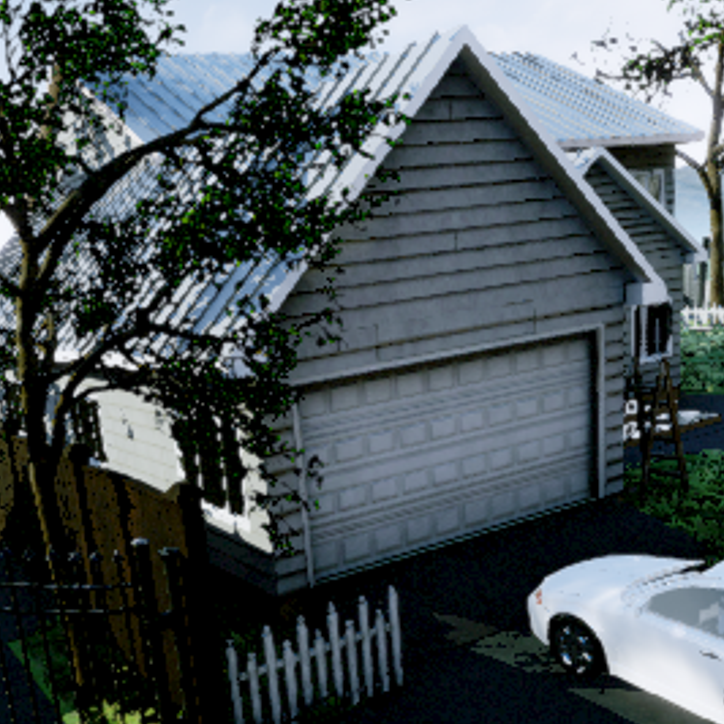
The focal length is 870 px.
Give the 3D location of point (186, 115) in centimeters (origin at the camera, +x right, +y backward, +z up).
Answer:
(-391, -1949, 515)

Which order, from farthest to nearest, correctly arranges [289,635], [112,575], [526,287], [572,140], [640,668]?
[572,140], [526,287], [289,635], [112,575], [640,668]

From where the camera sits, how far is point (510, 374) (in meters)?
12.3

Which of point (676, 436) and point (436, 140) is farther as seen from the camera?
point (676, 436)

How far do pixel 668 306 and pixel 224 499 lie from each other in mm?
14288

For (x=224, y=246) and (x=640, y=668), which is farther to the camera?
(x=640, y=668)

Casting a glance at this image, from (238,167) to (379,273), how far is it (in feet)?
12.7

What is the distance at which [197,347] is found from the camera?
33.0 ft

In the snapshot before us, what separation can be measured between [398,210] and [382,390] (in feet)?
6.94

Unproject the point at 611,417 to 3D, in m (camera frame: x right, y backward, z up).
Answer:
(3.47, -13.39, -0.92)

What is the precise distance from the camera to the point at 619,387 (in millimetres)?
13438

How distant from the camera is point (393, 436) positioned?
36.8 ft

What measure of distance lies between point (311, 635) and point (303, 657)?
175cm

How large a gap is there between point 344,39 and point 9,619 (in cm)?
825

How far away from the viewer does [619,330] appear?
43.8 feet

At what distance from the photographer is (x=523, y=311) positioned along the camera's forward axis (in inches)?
482

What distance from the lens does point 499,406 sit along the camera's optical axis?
12264 mm

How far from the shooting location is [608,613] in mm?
8568

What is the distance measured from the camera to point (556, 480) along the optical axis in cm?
1301

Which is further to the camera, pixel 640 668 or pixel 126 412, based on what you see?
pixel 126 412

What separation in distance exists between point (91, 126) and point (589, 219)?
41.6ft

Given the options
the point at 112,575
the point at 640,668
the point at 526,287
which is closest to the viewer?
the point at 640,668

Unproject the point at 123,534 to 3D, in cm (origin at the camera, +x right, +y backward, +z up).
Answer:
(-255, -884, -184)
